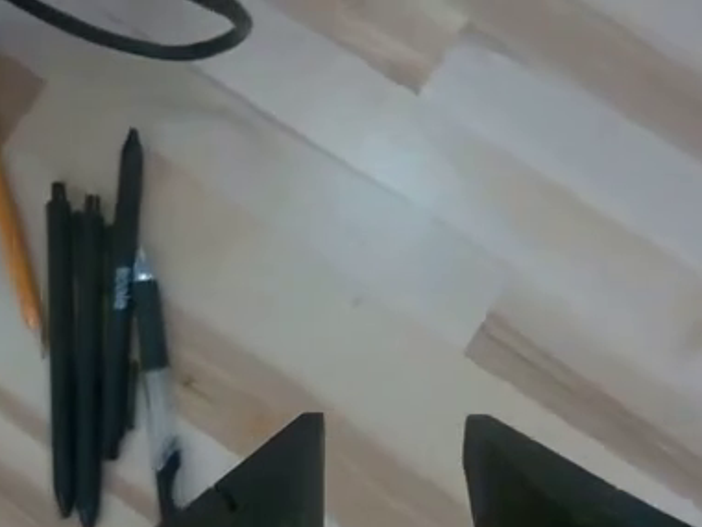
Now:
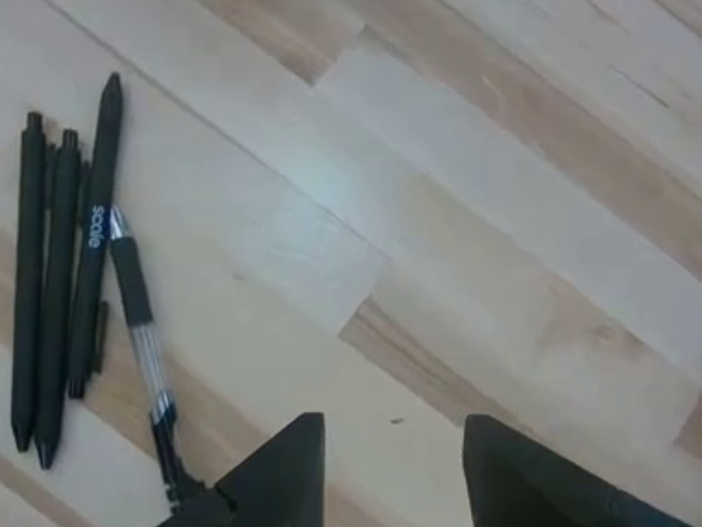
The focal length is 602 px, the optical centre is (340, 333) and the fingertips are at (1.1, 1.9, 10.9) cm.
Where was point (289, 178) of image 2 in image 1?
[401, 194]
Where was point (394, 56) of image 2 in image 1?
[498, 51]
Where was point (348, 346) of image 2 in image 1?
[472, 363]
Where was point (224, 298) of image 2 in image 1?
[343, 324]
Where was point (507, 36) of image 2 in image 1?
[623, 14]
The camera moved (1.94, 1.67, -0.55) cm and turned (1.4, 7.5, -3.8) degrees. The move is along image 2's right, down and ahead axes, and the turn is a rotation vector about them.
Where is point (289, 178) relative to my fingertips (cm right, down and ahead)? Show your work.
In image 1: (401, 194)
Lens distortion: small
Corrected for the turn = (401, 194) rotated by (-1.4, -7.5, 3.8) degrees = (330, 212)
Parallax in x = 330 − 289 = 41 px
Pixels from centre = 330 − 340 = -10 px
Depth = (focal length × move right − pixels from centre × move ahead) ÷ parallax = (602 × 1.94 − (-10) × (-0.55)) ÷ 41 = (1167.88 − 5.5) ÷ 41 = 1162.38 ÷ 41 = 28.4 cm
Right of the camera = (x − centre x) × depth ÷ focal length = (289 − 340) × 28.4 ÷ 602 = -2.4 cm
Down from the camera = (y − centre y) × depth ÷ focal length = (178 − 333) × 28.4 ÷ 602 = -7.3 cm
From the fingertips = (right, down, depth) − fingertips = (-2.4, -7.3, 28.4) − (1.1, 1.9, 10.9) = (-3.5, -9.2, 17.5) cm
Between the fingers? no
